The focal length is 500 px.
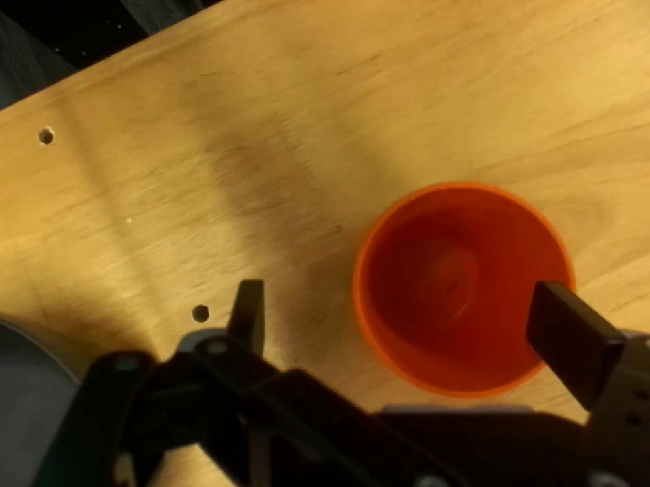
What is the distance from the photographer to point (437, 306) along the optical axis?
0.843 feet

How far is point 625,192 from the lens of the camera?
0.840 feet

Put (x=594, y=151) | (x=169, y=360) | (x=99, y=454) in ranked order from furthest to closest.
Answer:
(x=594, y=151) > (x=169, y=360) > (x=99, y=454)

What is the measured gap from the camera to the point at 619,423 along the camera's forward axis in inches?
3.32

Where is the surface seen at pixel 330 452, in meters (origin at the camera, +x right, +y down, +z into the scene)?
(0.001, 0.033, 0.077)

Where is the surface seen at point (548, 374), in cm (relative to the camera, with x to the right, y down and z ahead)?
(11.2, 6.6, 25.4)

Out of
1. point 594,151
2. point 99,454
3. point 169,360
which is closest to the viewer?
point 99,454

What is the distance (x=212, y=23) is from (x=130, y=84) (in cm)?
5.6

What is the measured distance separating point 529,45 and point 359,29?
3.48 inches

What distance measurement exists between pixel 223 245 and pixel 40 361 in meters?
0.12

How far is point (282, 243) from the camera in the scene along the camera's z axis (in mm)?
263

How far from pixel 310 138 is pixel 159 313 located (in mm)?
124

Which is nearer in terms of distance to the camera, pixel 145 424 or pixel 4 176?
pixel 145 424

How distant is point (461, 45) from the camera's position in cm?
26.3

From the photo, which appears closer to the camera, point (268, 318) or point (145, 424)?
point (145, 424)

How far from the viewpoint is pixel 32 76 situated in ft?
3.33

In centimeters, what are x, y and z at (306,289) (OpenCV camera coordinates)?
(-1.0, 2.4, 26.1)

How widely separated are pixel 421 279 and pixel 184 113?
155mm

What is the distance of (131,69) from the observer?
0.27 m

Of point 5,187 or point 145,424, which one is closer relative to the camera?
point 145,424

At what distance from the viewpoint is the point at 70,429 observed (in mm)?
86

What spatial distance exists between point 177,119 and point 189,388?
19.5 cm

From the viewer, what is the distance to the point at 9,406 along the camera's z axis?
0.27 meters
